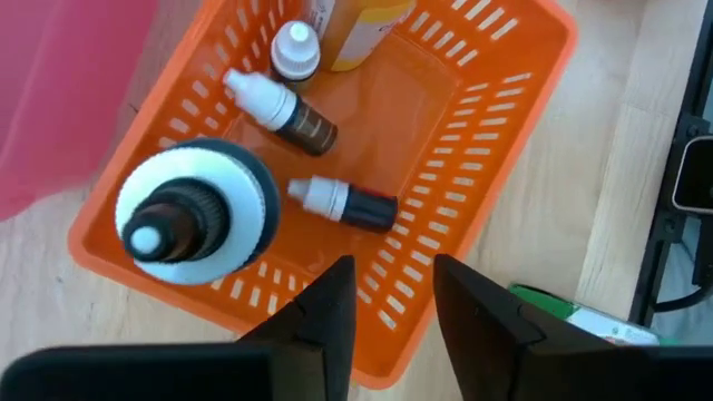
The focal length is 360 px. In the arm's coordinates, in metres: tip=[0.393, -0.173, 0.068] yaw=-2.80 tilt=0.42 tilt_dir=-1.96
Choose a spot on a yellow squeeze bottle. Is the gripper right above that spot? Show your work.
Yellow squeeze bottle: pixel (352, 22)
Spot straight below the gripper: (341, 238)
Offset right in the image ≈ -0.011 m (as if seen from straight overhead; perspective puts the point's pixel right of the landing spot)
Offset up in the image ≈ 0.075 m
Image right, in the arm's axes = (cos(yaw), sin(yaw)) = (cos(-2.80), sin(-2.80)) = (-0.942, -0.335)
Image up, in the arm's axes = (-sin(yaw), cos(yaw)) = (0.335, -0.942)
Move = offset right × image right + offset up × image up = -0.011 × (-0.942, -0.335) + 0.075 × (0.335, -0.942) = (0.035, -0.067) m
Target = tip + move = (0.393, -0.173) + (0.035, -0.067) = (0.428, -0.240) m
Distance to move = √(0.035² + (-0.067)²) = 0.076 m
Lined up (within 0.02 m)? 0.076 ≥ 0.02, so no
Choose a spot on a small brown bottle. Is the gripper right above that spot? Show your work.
Small brown bottle: pixel (279, 109)
Spot straight below the gripper: (341, 238)
Offset right in the image ≈ -0.031 m
Offset up in the image ≈ 0.054 m
Image right, in the arm's axes = (cos(yaw), sin(yaw)) = (cos(-2.80), sin(-2.80)) = (-0.942, -0.335)
Image up, in the arm's axes = (-sin(yaw), cos(yaw)) = (0.335, -0.942)
Move = offset right × image right + offset up × image up = -0.031 × (-0.942, -0.335) + 0.054 × (0.335, -0.942) = (0.047, -0.040) m
Target = tip + move = (0.393, -0.173) + (0.047, -0.040) = (0.440, -0.213) m
Distance to move = √(0.047² + (-0.040)²) = 0.062 m
Lined up (within 0.02 m)? 0.062 ≥ 0.02, so no
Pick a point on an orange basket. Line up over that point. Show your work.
Orange basket: pixel (435, 109)
Spot straight below the gripper: (341, 238)
Offset right in the image ≈ 0.048 m
Offset up in the image ≈ 0.064 m
Image right, in the arm's axes = (cos(yaw), sin(yaw)) = (cos(-2.80), sin(-2.80)) = (-0.942, -0.335)
Image up, in the arm's axes = (-sin(yaw), cos(yaw)) = (0.335, -0.942)
Move = offset right × image right + offset up × image up = 0.048 × (-0.942, -0.335) + 0.064 × (0.335, -0.942) = (-0.024, -0.076) m
Target = tip + move = (0.393, -0.173) + (-0.024, -0.076) = (0.369, -0.249) m
Distance to move = √((-0.024)² + (-0.076)²) = 0.080 m
Lined up before moving (within 0.02 m)? 0.080 ≥ 0.02, so no
